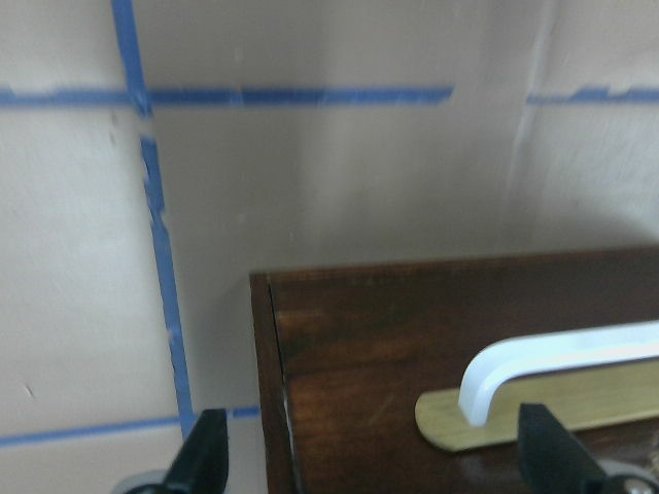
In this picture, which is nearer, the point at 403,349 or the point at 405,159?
the point at 403,349

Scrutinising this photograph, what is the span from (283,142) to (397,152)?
0.074 m

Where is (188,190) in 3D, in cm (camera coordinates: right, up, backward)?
(-8.8, 3.6, -29.3)

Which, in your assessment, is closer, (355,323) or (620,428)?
(620,428)

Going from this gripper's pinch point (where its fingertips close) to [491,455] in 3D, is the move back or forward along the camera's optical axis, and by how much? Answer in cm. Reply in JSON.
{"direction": "forward", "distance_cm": 4.4}

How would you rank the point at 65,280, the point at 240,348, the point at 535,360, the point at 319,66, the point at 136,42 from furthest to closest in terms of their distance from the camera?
the point at 240,348, the point at 65,280, the point at 319,66, the point at 136,42, the point at 535,360

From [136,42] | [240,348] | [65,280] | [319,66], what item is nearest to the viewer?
[136,42]

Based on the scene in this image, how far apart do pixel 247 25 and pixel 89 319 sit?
21.4 centimetres

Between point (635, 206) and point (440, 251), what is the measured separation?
159 millimetres

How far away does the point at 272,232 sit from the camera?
0.316 m

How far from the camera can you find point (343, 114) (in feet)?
0.952

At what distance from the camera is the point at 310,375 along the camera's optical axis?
23.6cm

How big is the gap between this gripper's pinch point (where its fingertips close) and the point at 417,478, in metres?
0.053

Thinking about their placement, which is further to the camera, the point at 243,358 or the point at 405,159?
the point at 243,358

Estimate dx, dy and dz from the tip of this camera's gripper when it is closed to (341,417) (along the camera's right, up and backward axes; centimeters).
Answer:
(-0.8, -1.8, -5.5)

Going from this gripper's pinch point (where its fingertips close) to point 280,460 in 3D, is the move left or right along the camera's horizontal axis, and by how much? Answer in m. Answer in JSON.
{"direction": "left", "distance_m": 0.033}

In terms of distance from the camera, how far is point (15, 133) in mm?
260

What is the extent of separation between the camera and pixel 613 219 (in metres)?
0.367

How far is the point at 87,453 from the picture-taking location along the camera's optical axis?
0.369 metres

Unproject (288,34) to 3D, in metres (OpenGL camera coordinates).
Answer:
(-0.024, 0.119, -0.264)

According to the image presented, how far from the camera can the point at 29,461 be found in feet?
1.189

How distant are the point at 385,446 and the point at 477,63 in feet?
0.741

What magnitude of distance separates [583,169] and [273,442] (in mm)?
283

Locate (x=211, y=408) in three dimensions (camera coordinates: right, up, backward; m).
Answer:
(-0.094, -0.124, -0.373)

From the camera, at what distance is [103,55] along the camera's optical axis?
0.251 meters

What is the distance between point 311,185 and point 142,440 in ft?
0.801

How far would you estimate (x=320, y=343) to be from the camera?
25.7 cm
